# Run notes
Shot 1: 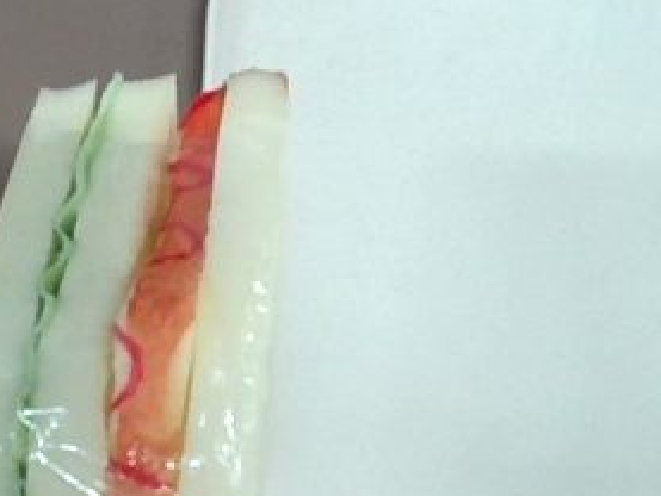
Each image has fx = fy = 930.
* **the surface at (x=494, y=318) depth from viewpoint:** 39 centimeters
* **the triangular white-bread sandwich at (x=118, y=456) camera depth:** 13 centimeters
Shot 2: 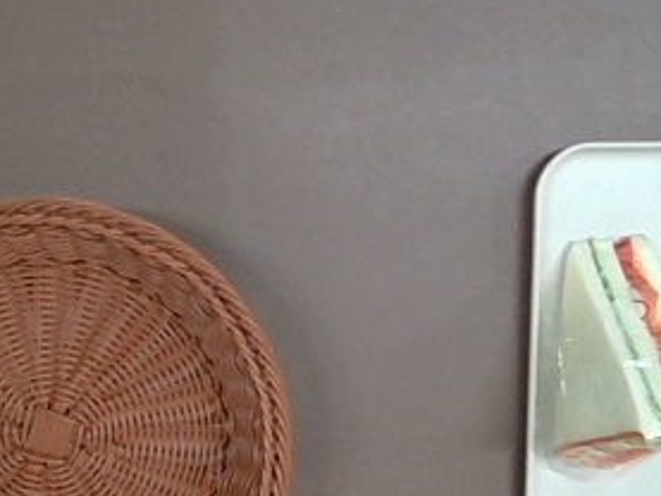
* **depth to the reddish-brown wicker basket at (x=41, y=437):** 55 centimeters
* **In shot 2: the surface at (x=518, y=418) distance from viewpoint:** 62 centimeters
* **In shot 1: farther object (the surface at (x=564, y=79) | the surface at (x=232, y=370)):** the surface at (x=564, y=79)
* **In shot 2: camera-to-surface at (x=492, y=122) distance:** 61 centimeters
